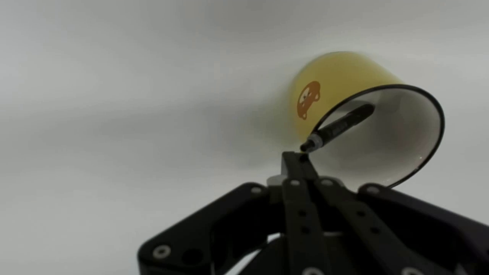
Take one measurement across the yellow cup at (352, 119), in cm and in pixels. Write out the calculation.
Actual size ≈ 12.1 cm
Edge pixels: (292, 84), (426, 163)
Apparent size = √((426 - 292)² + (163 - 84)²) = 156 px
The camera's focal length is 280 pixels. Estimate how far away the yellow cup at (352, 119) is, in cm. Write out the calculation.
Distance from the camera = focal length × actual size / apparent size = 280 × 12.1 / 156 = 21.7 cm
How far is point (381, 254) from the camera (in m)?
0.076
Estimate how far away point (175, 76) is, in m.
0.243
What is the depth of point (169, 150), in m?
0.291
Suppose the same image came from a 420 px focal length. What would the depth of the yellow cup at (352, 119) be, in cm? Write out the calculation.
Distance from the camera = focal length × actual size / apparent size = 420 × 12.1 / 156 = 32.6 cm
